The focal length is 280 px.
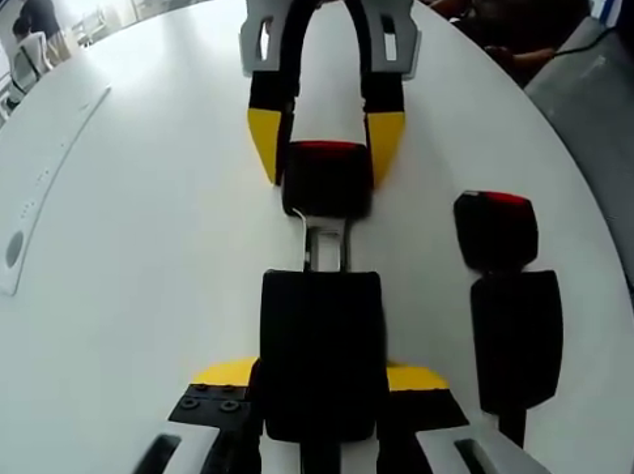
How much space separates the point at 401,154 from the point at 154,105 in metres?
0.251

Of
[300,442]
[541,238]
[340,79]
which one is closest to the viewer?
[300,442]

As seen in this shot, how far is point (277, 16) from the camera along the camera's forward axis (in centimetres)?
11.1

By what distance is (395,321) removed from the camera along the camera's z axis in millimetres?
138

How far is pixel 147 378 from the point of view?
0.121m

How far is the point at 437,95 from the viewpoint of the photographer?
23.0 cm

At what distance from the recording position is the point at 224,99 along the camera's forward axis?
0.742ft

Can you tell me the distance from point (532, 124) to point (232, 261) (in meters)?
0.330

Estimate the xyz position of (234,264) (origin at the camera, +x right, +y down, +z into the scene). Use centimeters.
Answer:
(-4.7, 1.6, 15.3)

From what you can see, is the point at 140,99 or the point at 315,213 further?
the point at 140,99

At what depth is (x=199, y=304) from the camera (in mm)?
142

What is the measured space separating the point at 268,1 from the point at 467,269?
19.1 centimetres

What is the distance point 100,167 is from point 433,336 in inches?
11.69

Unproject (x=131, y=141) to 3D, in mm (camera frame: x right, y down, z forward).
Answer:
(-175, -89, 207)

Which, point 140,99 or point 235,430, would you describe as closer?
point 235,430

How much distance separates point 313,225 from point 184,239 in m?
0.082

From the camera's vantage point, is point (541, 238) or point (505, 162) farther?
point (505, 162)

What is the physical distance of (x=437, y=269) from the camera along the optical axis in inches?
5.92

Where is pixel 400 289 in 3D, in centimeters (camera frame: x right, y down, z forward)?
(4.6, 2.9, 14.6)

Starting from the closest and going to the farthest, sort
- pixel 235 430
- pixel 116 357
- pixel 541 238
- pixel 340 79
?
1. pixel 235 430
2. pixel 116 357
3. pixel 541 238
4. pixel 340 79

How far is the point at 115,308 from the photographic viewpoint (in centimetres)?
13.8

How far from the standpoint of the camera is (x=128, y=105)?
0.787 ft

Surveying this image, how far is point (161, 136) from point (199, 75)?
0.105 meters
